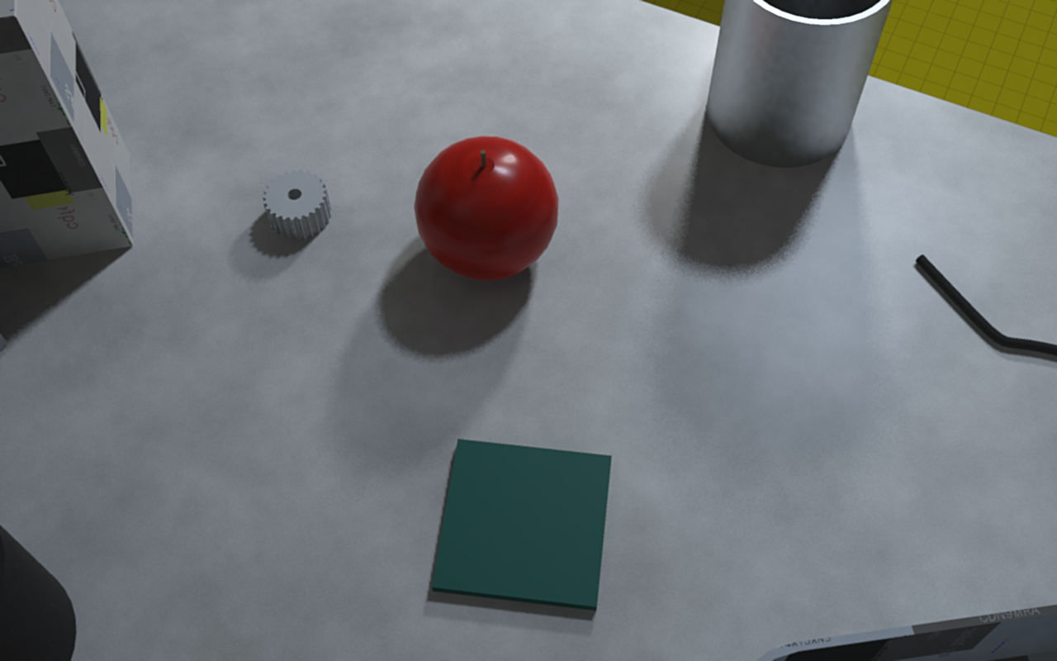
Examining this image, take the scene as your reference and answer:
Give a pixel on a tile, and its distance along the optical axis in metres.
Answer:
(523, 525), 0.539 metres

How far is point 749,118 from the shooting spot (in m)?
0.63

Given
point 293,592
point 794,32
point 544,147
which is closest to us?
point 293,592

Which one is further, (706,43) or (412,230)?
(706,43)

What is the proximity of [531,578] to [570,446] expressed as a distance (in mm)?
71

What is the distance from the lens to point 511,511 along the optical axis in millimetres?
542

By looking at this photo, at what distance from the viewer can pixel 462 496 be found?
54.6 centimetres

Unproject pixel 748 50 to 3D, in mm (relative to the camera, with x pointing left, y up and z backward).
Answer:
(-113, 144, -598)

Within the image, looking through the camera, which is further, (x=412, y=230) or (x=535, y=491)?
(x=412, y=230)

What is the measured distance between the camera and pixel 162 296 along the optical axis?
2.015 feet

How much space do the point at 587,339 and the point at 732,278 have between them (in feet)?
0.28

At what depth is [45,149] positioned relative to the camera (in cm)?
55.8

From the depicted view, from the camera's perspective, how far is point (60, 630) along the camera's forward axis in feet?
1.65

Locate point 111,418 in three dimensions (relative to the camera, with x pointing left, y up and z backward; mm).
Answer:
(207, -44, -576)

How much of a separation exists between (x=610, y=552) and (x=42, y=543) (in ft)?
0.87

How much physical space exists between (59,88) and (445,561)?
0.28m

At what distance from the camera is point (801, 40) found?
574mm

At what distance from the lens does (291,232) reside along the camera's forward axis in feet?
2.06
